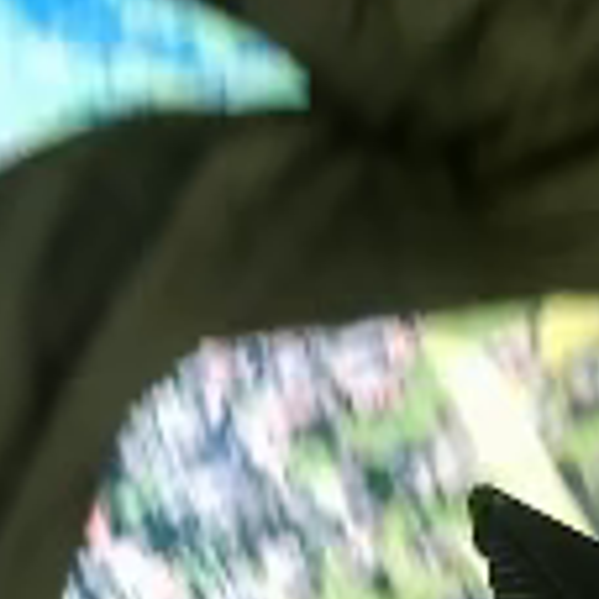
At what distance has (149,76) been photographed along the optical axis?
64.9 cm

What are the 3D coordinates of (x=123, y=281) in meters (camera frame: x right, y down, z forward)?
(-0.083, -0.009, 0.589)

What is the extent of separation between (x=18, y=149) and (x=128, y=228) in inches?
2.61

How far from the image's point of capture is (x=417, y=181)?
2.283ft

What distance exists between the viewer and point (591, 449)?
71.6 centimetres

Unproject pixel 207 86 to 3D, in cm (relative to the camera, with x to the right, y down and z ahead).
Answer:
(-4.8, -11.2, 66.4)

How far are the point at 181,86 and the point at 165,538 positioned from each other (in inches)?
9.29

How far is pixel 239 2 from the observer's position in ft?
2.206

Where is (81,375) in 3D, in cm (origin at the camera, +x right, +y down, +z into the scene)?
(-9.9, 3.5, 56.9)

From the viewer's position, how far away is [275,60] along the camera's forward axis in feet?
2.270

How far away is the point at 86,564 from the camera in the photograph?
54.9cm

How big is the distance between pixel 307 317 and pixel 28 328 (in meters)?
0.147

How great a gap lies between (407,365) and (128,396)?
0.163 meters

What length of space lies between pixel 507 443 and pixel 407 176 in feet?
0.505

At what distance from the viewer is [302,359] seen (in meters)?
0.641

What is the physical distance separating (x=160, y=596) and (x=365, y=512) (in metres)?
0.119

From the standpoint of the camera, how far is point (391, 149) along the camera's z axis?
69.8cm

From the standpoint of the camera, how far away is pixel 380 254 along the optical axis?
67.1 cm
